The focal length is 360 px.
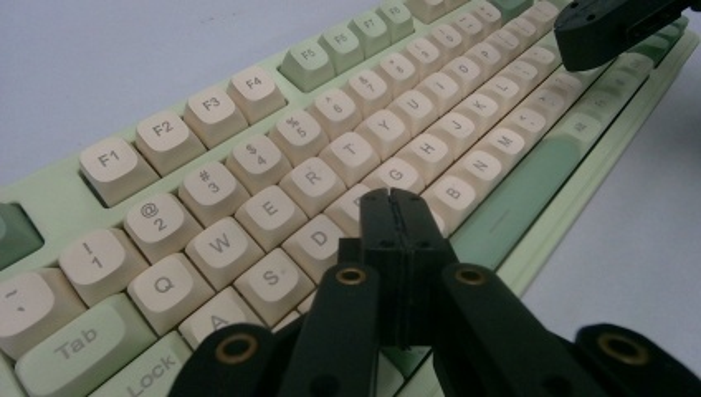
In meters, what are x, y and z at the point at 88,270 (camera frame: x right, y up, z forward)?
(-0.072, -0.020, 0.098)

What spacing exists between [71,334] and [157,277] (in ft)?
0.08

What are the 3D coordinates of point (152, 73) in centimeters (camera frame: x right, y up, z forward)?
(-10.7, 6.8, 19.4)

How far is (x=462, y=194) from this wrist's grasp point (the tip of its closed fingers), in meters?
0.04

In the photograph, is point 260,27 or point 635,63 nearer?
point 635,63

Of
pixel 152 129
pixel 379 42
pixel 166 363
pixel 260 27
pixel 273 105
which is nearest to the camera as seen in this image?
pixel 166 363

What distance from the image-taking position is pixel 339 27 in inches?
6.42

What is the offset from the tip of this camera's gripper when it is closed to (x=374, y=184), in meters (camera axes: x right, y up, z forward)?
(-0.002, 0.012, 0.016)

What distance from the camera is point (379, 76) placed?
6.05 inches

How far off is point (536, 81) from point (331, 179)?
12.1cm

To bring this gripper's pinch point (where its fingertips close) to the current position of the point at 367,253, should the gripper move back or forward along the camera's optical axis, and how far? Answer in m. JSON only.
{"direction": "back", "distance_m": 0.038}

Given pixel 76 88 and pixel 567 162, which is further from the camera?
pixel 76 88

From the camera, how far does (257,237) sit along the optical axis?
0.11m

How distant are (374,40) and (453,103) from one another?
0.05 meters

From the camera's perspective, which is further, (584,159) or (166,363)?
(584,159)

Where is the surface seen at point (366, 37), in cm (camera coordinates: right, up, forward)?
(0.8, 7.5, 16.6)

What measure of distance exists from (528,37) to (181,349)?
8.34 inches

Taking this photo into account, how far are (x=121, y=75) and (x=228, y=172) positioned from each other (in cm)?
12.4

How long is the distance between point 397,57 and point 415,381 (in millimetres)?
132

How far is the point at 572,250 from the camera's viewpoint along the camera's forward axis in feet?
0.51

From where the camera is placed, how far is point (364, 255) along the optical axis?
0.07m

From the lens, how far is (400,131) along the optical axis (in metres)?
0.14

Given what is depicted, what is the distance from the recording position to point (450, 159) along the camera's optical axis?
14.2cm

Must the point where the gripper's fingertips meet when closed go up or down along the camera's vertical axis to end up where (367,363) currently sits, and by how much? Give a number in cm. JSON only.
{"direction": "down", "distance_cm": 1.6}

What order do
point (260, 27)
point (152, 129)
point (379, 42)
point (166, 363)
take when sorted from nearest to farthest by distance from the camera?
point (166, 363) → point (152, 129) → point (379, 42) → point (260, 27)

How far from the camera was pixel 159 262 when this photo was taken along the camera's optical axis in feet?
0.34

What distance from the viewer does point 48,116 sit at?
171mm
